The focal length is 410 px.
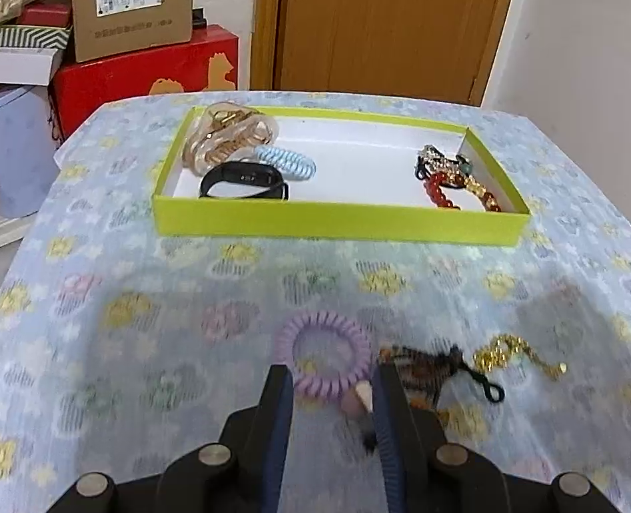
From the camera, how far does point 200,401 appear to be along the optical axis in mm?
190

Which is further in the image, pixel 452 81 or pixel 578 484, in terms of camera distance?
pixel 452 81

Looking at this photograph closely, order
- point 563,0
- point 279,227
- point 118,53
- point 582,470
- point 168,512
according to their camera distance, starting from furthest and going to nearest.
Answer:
point 563,0 → point 118,53 → point 279,227 → point 582,470 → point 168,512

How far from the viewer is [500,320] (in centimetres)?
24.6

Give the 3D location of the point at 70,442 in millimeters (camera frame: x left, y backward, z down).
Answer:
(122, -162, 90)

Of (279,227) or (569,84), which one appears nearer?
(279,227)

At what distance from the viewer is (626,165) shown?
102.0 cm

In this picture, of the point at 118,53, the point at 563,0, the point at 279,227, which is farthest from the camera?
the point at 563,0

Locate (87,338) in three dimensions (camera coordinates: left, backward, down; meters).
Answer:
(0.132, -0.207, 0.046)

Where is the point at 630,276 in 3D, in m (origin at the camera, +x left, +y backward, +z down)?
(-0.289, -0.297, 0.016)

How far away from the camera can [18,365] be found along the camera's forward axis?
18.5 centimetres

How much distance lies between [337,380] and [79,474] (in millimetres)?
140

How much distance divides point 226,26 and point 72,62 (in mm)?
402

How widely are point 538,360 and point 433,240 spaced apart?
0.116 meters

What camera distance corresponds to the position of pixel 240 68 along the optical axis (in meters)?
0.981

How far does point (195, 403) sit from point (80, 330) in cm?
8.6

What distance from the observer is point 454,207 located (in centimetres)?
32.1

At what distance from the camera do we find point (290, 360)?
8.31 inches

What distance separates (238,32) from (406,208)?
0.871 metres

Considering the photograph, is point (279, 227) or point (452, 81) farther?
point (452, 81)

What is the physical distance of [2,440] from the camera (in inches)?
5.97

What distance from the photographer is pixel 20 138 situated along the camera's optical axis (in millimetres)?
580

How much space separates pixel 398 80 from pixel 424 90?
130mm
